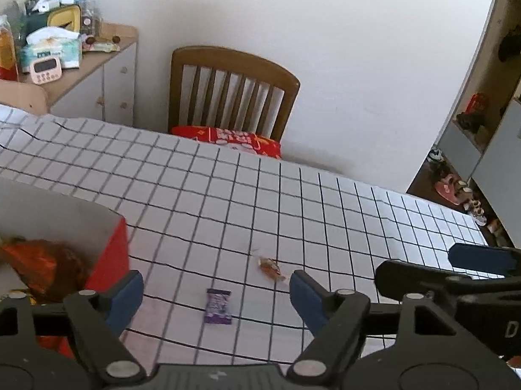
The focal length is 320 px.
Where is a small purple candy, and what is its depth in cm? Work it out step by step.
Position in the image: (218, 306)
Endpoints: (217, 324), (219, 289)
Size in the image = √((219 - 217)² + (324 - 289)²) = 35 px
Actual size ≈ 3.9 cm
Depth = focal length · actual size / size in the image = 320 · 3.9 / 35 = 35.7 cm
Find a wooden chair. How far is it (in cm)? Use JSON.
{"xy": [233, 95], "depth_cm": 111.2}
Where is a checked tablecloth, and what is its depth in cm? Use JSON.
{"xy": [305, 205], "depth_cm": 50.3}
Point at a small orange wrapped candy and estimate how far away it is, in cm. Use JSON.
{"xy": [271, 268], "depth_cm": 38.5}
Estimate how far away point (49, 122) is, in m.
0.54
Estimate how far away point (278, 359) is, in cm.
30.7
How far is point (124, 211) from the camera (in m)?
0.43
